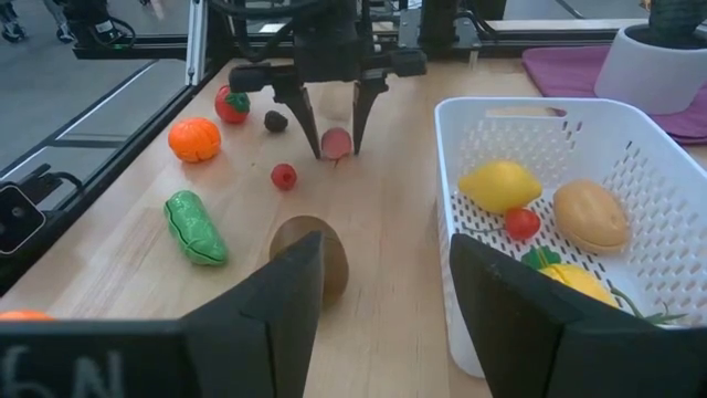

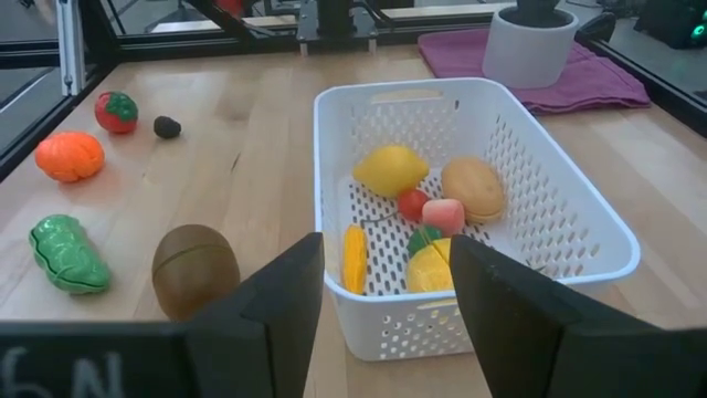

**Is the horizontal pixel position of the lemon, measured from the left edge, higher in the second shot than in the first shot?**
no

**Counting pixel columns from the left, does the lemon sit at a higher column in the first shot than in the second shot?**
yes

